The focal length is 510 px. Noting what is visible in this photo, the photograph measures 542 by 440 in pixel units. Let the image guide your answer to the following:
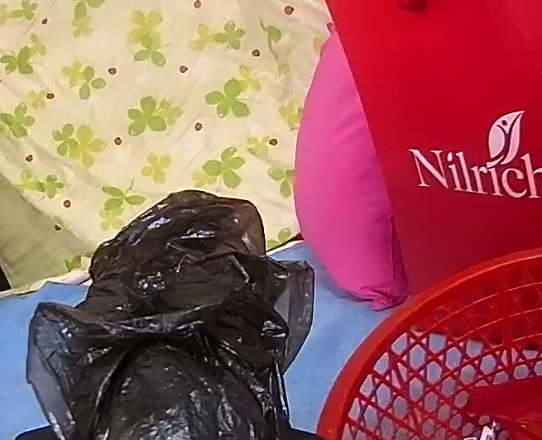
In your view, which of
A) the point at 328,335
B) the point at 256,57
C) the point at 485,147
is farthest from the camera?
the point at 256,57

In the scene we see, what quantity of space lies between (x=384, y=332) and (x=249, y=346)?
0.635 feet

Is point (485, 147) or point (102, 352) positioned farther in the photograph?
point (485, 147)

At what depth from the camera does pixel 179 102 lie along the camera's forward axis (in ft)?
3.87

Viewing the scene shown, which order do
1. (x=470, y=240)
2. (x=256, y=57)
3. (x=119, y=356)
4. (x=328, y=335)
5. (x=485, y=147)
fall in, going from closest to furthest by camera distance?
(x=119, y=356), (x=485, y=147), (x=470, y=240), (x=328, y=335), (x=256, y=57)

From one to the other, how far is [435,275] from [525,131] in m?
0.17

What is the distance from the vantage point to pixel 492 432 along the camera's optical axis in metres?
0.29

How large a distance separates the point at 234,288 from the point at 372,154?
496mm

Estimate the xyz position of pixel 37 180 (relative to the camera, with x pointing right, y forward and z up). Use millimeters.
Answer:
(-551, 1115, 100)

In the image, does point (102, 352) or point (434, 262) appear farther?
point (434, 262)

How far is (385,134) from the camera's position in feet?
1.37

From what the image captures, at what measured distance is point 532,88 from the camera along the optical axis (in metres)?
0.29

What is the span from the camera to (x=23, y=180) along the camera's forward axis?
3.634 ft

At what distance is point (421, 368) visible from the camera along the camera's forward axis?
28.4cm

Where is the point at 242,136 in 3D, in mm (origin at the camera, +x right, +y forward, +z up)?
(-63, 1159, 193)

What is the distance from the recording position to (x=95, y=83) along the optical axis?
117.4cm

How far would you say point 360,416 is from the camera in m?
0.25

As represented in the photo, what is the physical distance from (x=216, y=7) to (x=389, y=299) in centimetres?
85.3

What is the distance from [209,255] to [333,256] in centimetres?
55.5

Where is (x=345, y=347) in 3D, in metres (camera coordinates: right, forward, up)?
(0.079, 0.507, -0.129)

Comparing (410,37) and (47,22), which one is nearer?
(410,37)

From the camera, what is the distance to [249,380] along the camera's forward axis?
9.1 centimetres

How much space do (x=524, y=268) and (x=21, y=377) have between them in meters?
0.73
